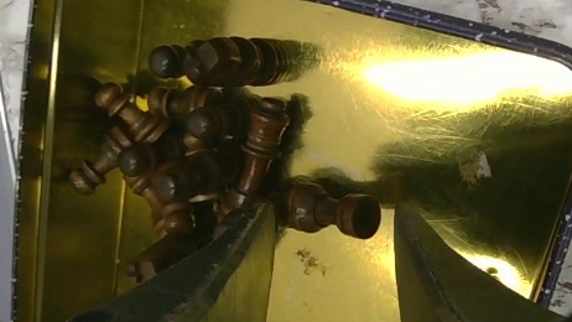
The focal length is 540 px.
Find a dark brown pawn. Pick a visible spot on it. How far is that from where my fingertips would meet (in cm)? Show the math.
Where the fingertips would meet: pixel (332, 216), depth ≈ 14.9 cm
Dark brown pawn: pixel (89, 174), depth ≈ 19.8 cm
Ahead = object depth − fingertip depth = 19.8 − 14.9 = 4.9 cm
Right of the fingertips ≈ -9.3 cm
Down from the fingertips ≈ -0.9 cm
Distance = √(ahead² + right² + down²) = √(4.9² + (-9.3)² + (-0.9)²) = 10.6 cm
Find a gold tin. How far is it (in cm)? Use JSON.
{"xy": [453, 120], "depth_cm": 17.0}
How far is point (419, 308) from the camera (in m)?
0.090
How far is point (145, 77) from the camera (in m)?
0.212
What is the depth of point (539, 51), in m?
0.115
